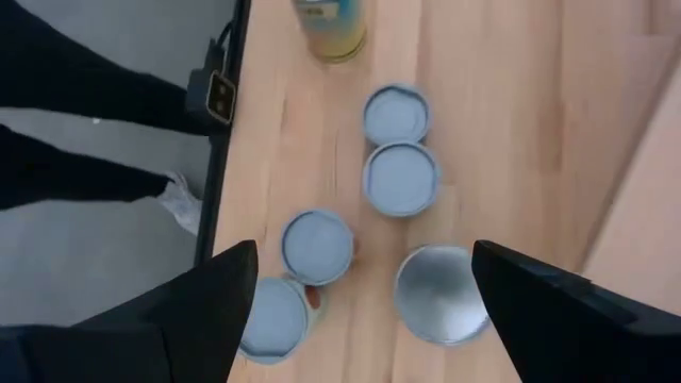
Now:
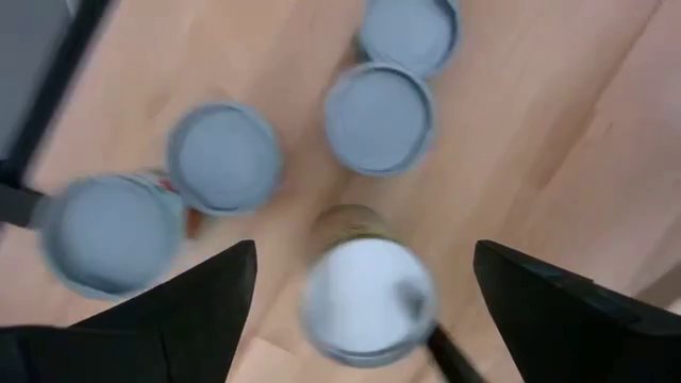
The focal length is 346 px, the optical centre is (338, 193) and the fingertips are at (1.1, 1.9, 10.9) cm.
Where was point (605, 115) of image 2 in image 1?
[575, 100]
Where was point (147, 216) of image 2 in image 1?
[284, 298]
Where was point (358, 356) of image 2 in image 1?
[460, 343]
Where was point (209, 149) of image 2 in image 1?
[304, 243]
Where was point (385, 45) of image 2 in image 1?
[384, 133]
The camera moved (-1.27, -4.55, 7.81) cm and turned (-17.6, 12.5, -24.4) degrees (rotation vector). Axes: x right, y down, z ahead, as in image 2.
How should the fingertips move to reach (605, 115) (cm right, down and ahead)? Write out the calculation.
Match in image 1: (575, 100)
Lens distortion: small
Corrected for the turn = (575, 100) rotated by (17.6, -12.5, 24.4) degrees = (530, 89)
Shift in x = 530 - 605 = -75 px
Pixels from centre = 530 - 338 = 192 px
Depth = (focal length * move right - pixels from centre * move ahead) / shift = (346 * (-1.27) - 192 * 7.81) / (-75) = (-439.42 - 1499.52) / (-75) = -1938.94 / (-75) = 25.9 cm
Right of the camera ≈ 20.3 cm
Down from the camera ≈ -6.0 cm
Offset = (right, down, depth) - fingertips = (20.3, -6.0, 25.9) - (1.1, 1.9, 10.9) = (19.2, -7.9, 15.0) cm
Between the fingers? no
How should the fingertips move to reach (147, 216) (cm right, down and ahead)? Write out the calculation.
Match in image 1: (284, 298)
Lens distortion: small
Corrected for the turn = (284, 298) rotated by (17.6, -12.5, 24.4) degrees = (189, 146)
Shift in y = 146 - 216 = -70 px
Pixels from centre = 146 - 193 = -47 px
Depth = (focal length * move down - pixels from centre * move ahead) / shift = (346 * (-4.55) - (-47) * 7.81) / (-70) = (-1574.3 - (-367.07)) / (-70) = -1207.23 / (-70) = 17.2 cm
Right of the camera = (x - centre x) * depth / focal length = (147 - 338) * 17.2 / 346 = -9.5 cm
Down from the camera = (y - centre y) * depth / focal length = (216 - 193) * 17.2 / 346 = 1.1 cm
Offset = (right, down, depth) - fingertips = (-9.5, 1.1, 17.2) - (1.1, 1.9, 10.9) = (-10.6, -0.8, 6.3) cm
Between the fingers? no
